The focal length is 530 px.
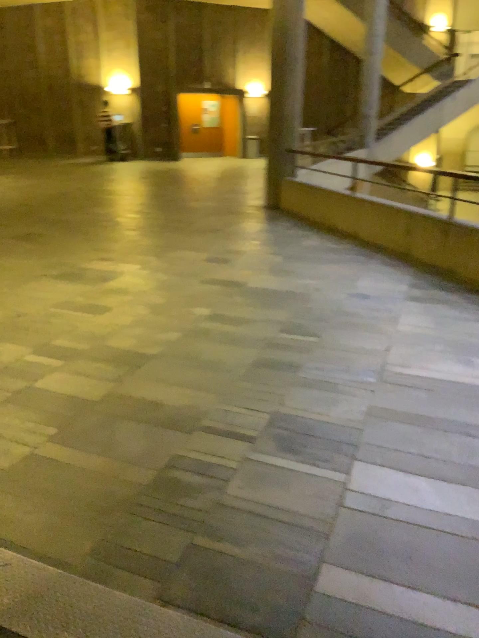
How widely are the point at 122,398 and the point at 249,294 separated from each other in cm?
183

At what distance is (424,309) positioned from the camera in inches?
163

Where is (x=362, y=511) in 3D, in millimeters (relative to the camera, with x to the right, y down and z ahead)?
(471, 761, 2043)

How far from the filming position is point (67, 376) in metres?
3.03

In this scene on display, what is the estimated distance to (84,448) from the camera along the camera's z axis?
2393 millimetres

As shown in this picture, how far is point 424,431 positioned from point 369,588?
3.33 ft

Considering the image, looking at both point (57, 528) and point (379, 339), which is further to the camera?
point (379, 339)

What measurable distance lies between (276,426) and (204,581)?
971 millimetres

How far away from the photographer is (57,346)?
341 centimetres

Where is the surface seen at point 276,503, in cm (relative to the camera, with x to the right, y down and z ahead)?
(15, 75, 208)

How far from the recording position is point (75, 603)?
163 centimetres

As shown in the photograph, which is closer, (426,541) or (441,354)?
(426,541)

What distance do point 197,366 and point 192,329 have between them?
572mm

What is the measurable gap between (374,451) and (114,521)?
3.81ft

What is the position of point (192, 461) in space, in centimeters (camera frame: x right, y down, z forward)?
(-20, 65, 232)

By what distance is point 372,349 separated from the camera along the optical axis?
344 cm

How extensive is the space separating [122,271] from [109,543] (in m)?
3.27

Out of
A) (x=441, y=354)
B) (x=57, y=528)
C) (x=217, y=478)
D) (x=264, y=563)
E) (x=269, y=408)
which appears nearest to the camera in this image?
(x=264, y=563)

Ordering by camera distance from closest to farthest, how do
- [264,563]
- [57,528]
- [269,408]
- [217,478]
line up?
[264,563] → [57,528] → [217,478] → [269,408]

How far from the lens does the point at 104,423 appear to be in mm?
2580

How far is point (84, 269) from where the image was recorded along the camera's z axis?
16.1 ft

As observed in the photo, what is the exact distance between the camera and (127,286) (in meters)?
4.50

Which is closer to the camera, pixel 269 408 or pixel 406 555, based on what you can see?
pixel 406 555
